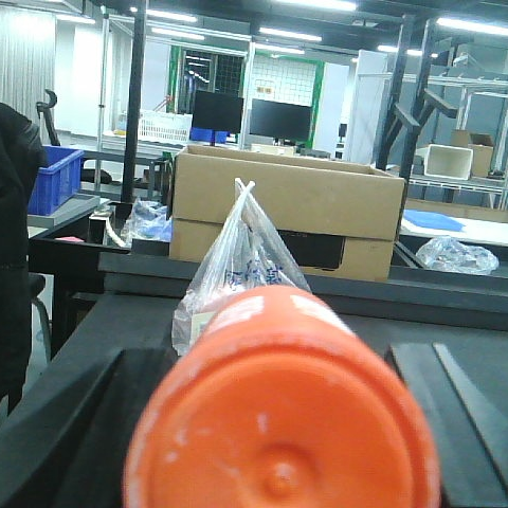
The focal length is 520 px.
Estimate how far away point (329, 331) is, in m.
0.08
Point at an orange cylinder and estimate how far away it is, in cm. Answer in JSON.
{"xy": [283, 422], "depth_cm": 7.5}
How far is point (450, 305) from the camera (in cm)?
106.6
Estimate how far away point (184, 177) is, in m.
0.98
